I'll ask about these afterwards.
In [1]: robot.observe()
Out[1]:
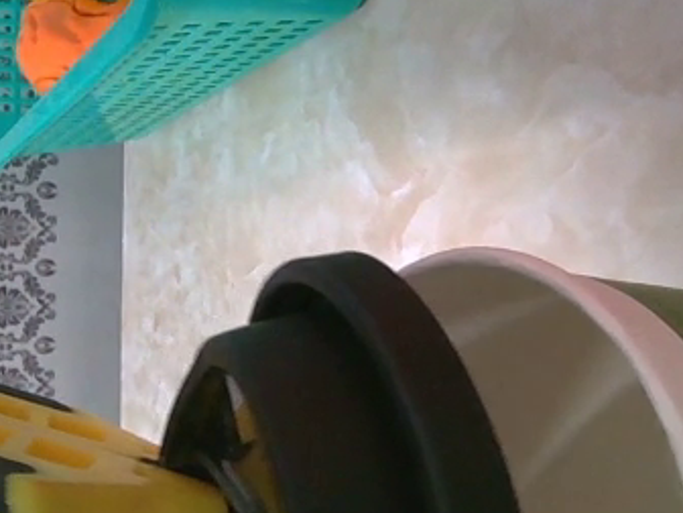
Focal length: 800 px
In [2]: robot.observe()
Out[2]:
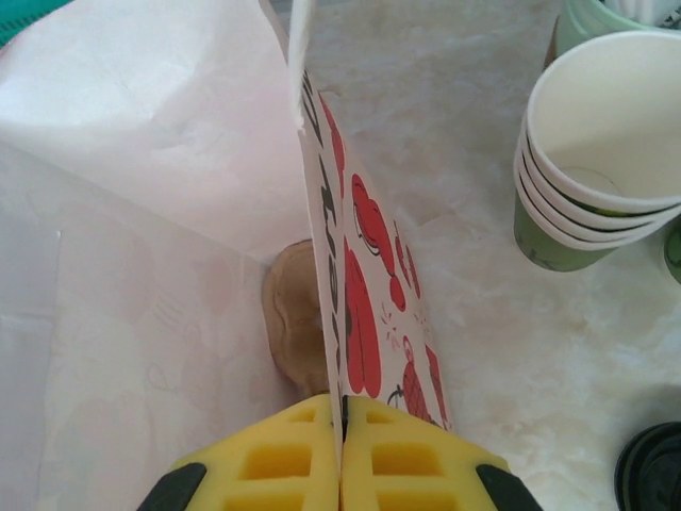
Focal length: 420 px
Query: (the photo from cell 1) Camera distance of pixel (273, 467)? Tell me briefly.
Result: Pixel (273, 467) has a depth from the camera of 87 mm.
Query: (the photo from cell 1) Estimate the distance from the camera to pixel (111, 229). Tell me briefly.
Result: The scene depth at pixel (111, 229) is 660 mm.
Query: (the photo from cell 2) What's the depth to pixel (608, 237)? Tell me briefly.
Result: Along the camera's viewing axis, pixel (608, 237) is 203 mm out.
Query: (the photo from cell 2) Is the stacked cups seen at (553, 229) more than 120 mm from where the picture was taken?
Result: yes
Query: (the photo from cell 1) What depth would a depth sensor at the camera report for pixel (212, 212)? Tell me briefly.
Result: Measured from the camera, pixel (212, 212) is 468 mm away.
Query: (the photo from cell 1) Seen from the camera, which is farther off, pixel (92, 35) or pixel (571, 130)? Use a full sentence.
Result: From the camera's viewpoint, the farther of pixel (92, 35) and pixel (571, 130) is pixel (92, 35).
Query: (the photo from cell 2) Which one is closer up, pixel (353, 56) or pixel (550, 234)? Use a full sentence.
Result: Between pixel (353, 56) and pixel (550, 234), the lens is nearest to pixel (550, 234).
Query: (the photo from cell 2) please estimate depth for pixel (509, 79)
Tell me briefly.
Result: Pixel (509, 79) sits 375 mm from the camera.
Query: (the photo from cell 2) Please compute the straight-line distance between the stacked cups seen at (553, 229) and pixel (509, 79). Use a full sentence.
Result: The vector from the stacked cups seen at (553, 229) to pixel (509, 79) has a length of 216 mm.
